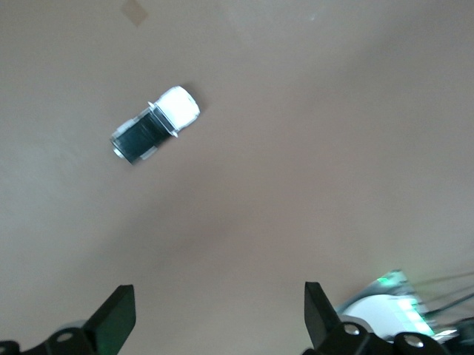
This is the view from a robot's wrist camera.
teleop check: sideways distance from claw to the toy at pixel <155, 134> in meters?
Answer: 0.106m left
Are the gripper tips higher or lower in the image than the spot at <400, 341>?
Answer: higher
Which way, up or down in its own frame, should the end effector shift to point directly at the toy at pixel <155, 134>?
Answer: up
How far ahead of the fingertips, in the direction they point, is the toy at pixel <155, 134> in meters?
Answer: 0.243m
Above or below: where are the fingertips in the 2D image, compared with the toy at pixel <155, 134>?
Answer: below
